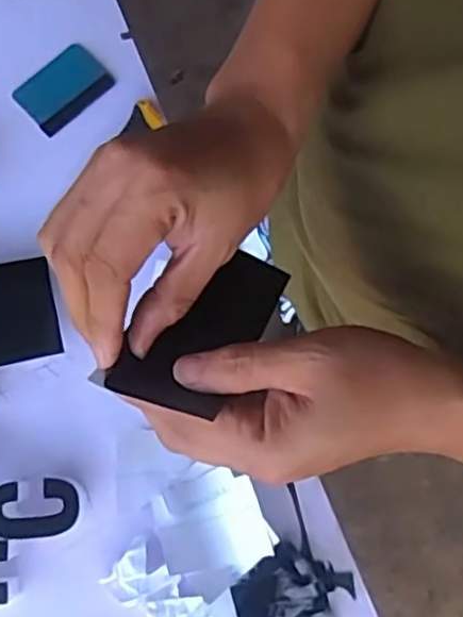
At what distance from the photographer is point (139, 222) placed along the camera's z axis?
305 millimetres

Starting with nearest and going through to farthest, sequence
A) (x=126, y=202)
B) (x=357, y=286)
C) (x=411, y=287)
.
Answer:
(x=126, y=202) < (x=411, y=287) < (x=357, y=286)

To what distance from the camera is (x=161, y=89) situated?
62.04 inches

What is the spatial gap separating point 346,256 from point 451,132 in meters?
0.14

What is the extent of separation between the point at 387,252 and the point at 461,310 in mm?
56

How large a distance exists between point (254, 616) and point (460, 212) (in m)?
0.47

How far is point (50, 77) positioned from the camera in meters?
0.79

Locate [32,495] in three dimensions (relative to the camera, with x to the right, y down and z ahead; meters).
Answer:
(-0.190, 0.177, 0.690)

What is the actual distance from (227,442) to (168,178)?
0.393ft

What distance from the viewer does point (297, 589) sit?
67.3 centimetres

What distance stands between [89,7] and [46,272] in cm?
32.5

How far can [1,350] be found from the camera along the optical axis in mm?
687

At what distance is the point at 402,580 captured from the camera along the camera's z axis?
138.5 centimetres

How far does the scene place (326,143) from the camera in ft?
1.37

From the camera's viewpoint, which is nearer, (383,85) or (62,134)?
(383,85)

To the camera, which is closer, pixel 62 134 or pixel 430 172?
pixel 430 172

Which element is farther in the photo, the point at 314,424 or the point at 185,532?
the point at 185,532

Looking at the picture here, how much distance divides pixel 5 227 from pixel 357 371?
508 millimetres

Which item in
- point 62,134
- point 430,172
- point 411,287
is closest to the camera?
point 430,172

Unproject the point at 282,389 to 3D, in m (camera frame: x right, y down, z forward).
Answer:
(0.023, 0.037, 0.328)

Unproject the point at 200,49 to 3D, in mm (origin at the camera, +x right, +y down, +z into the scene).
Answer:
(-70, -590, 1580)

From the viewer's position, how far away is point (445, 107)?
322 mm

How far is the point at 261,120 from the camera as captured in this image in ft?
1.13
